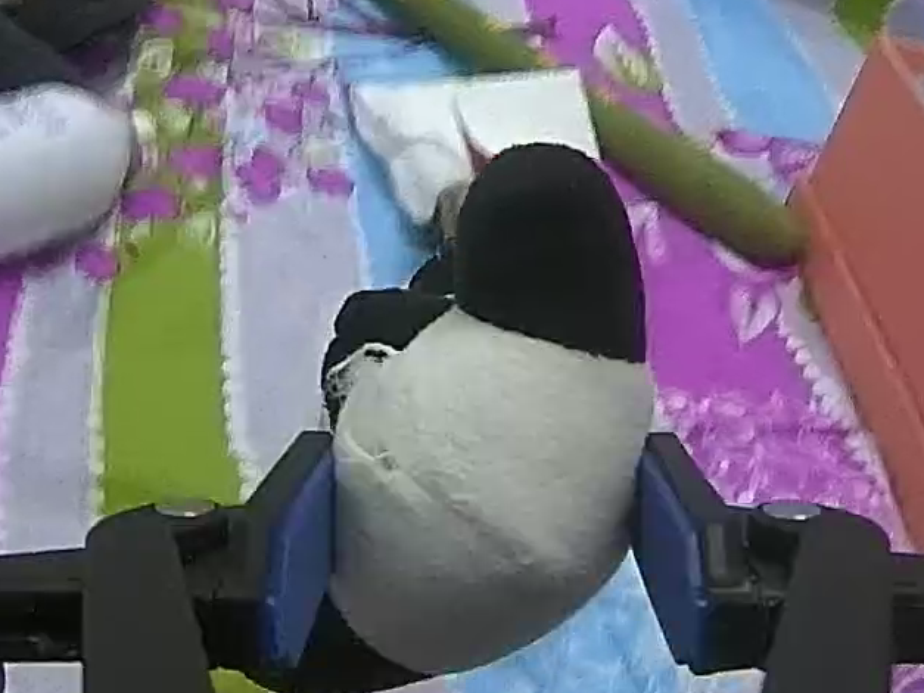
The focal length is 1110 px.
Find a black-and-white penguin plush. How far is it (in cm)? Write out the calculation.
Pixel: (488, 391)
Edges: (332, 414), (654, 404)
Span in pixels = sqrt((654 - 332)^2 + (414 - 404)^2) = 322 px
Actual span ≈ 4.3 cm
Depth = focal length * actual span / span in pixels = 1110 * 4.3 / 322 = 14.8 cm
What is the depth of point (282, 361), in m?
0.398
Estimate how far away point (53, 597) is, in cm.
8.9
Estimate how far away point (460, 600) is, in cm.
13.8
